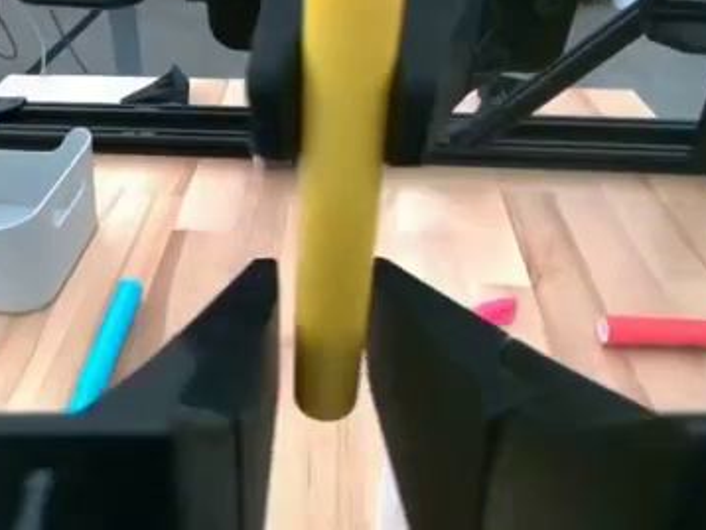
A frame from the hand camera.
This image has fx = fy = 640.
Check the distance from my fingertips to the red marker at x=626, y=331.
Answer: Measured at the fingertips, my distance to the red marker at x=626, y=331 is 38.6 centimeters.
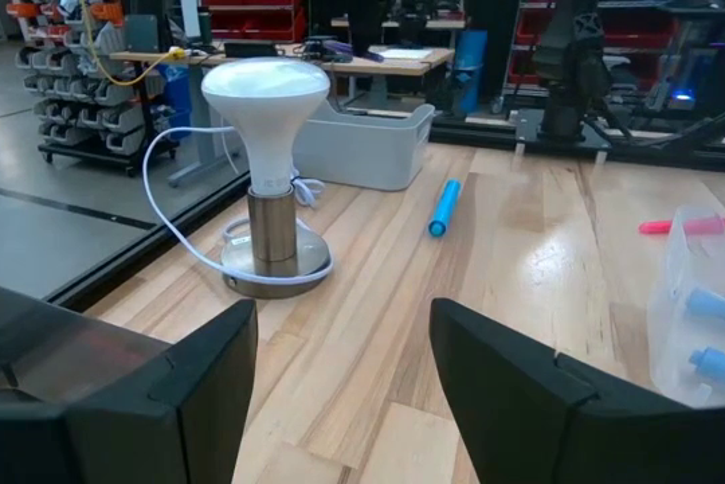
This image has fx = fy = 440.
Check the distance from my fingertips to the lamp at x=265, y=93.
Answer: Measured at the fingertips, my distance to the lamp is 22.3 centimeters.
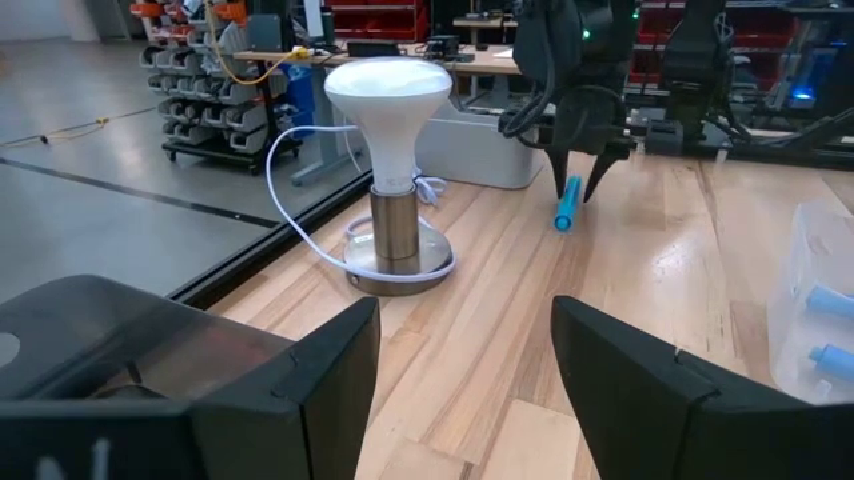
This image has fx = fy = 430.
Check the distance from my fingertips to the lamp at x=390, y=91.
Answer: Measured at the fingertips, my distance to the lamp is 22.3 centimeters.
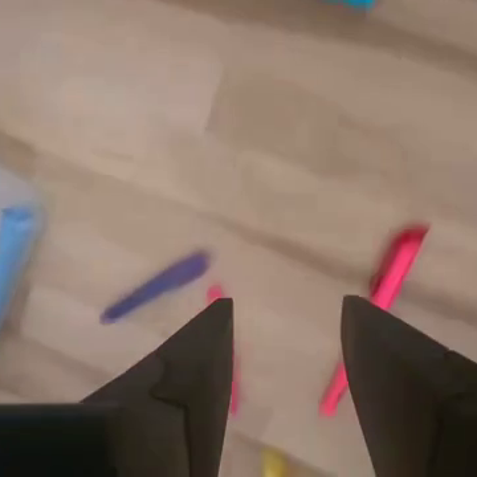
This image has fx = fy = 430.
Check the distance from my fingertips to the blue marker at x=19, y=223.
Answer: Measured at the fingertips, my distance to the blue marker at x=19, y=223 is 23.8 centimeters.
